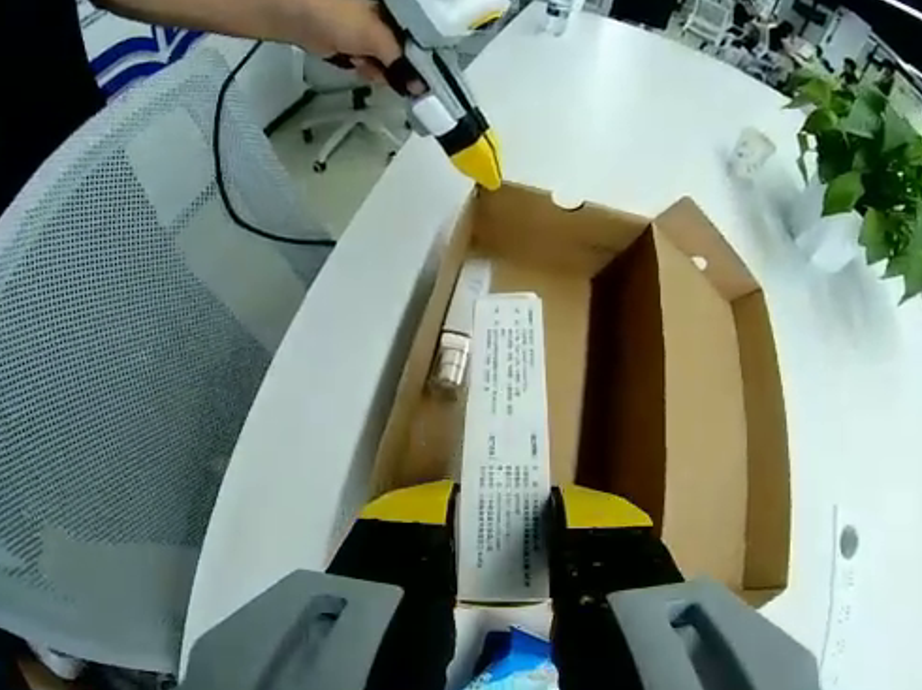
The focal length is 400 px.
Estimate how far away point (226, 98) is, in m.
0.228
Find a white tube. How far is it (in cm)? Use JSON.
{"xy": [456, 328], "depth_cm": 29.5}
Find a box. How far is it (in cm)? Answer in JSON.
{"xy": [619, 361], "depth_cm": 30.1}
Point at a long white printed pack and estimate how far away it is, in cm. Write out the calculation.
Pixel: (508, 427)
Endpoints: (461, 446), (548, 448)
Size in pixels = sqrt((548 - 461)**2 + (448 - 446)**2) = 87 px
True size ~ 2.5 cm
Distance from the camera = focal length * true size / size in pixels = 400 * 2.5 / 87 = 11.5 cm
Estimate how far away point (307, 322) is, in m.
0.309
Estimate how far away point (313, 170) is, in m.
1.571
